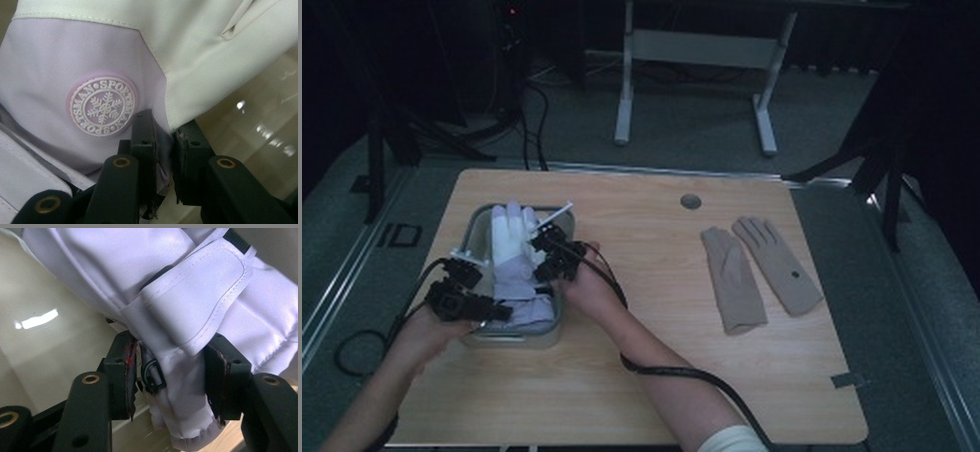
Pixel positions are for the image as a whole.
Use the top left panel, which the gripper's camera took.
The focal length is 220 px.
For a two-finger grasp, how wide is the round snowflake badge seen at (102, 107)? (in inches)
Approx. 1.0 inches.
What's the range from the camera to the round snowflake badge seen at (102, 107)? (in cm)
Approx. 8.5 centimetres.
